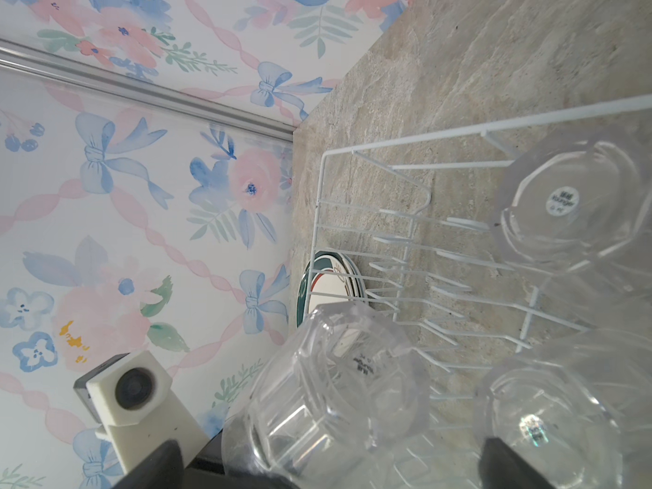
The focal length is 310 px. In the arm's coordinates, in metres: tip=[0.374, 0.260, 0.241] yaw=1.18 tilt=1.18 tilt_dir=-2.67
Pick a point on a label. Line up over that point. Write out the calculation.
Label: at (562, 202)
Going straight down, the gripper lands at: (535, 412)
Offset right in the picture ≈ 0.023 m
Offset up in the picture ≈ 0.091 m
Picture right, in the arm's axes = (cos(yaw), sin(yaw)) = (cos(1.18), sin(1.18)) = (0.381, 0.925)
Picture up, in the arm's axes = (-sin(yaw), cos(yaw)) = (-0.925, 0.381)
Move = offset right × picture right + offset up × picture up = 0.023 × (0.381, 0.925) + 0.091 × (-0.925, 0.381) = (-0.075, 0.056) m
Target = tip + move = (0.374, 0.260) + (-0.075, 0.056) = (0.299, 0.316) m
Length of the move = √((-0.075)² + 0.056²) = 0.094 m
Lined up already (within 0.02 m)? 0.094 ≥ 0.02, so no
